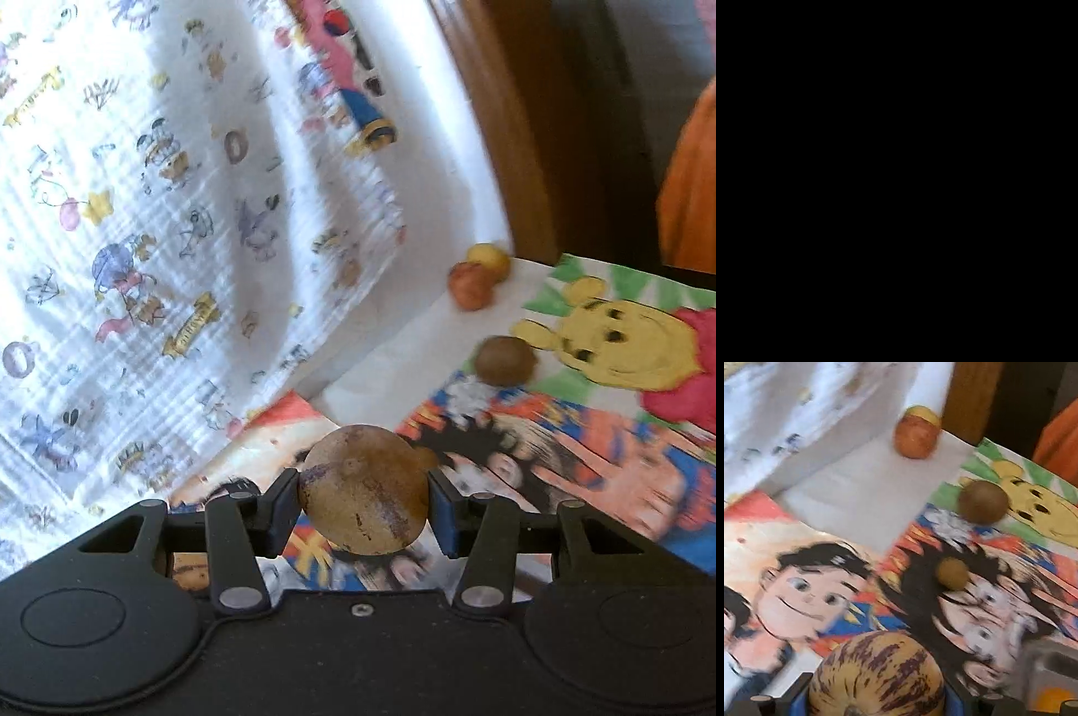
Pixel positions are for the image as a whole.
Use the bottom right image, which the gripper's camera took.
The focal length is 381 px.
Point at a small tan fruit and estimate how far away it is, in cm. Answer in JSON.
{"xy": [953, 572], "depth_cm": 31.9}
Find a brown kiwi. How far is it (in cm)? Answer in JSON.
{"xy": [983, 501], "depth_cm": 38.9}
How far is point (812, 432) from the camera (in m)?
0.343
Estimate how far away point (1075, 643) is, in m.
0.309
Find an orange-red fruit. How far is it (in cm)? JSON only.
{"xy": [914, 439], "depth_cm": 49.2}
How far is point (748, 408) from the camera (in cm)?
24.2
